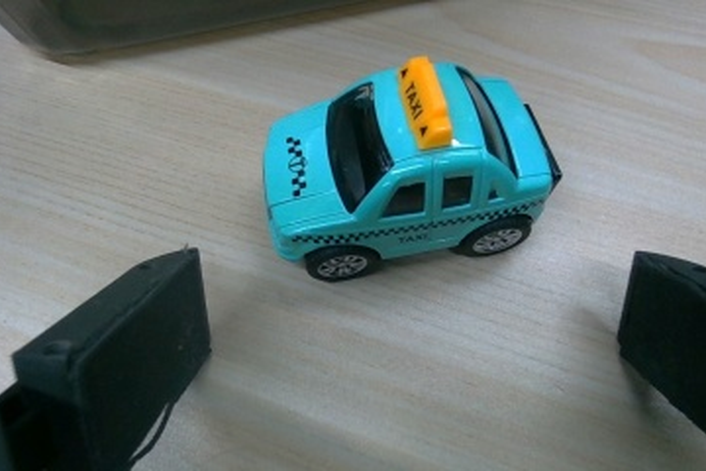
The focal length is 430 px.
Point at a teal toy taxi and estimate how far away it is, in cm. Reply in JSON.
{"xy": [412, 169], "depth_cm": 8.1}
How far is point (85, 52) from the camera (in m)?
0.138
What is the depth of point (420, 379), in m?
0.093
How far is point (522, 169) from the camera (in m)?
0.089
